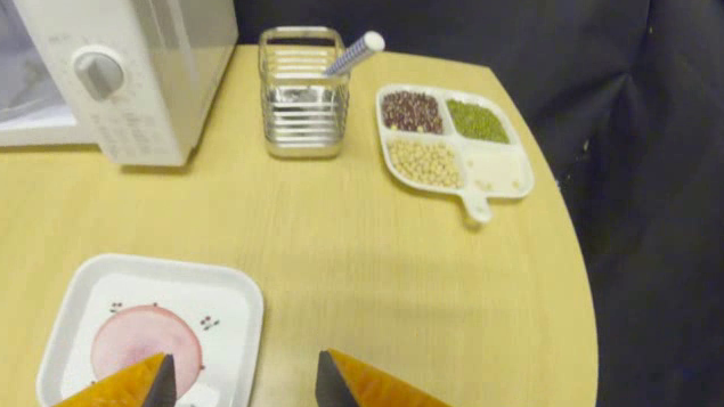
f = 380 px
[request] How far from the camera would you say point (151, 218) is (inches)? Just the number.
[reply] 11.0
[request] What's the range from the camera to point (6, 205) (inches)? Just the number.
[reply] 10.1
[request] What distance separates point (243, 88) from the camera (inches)? Just the number.
[reply] 16.8
[request] how far is point (243, 88) from point (135, 107) in real life
Use inches. Just the number.
[reply] 8.0
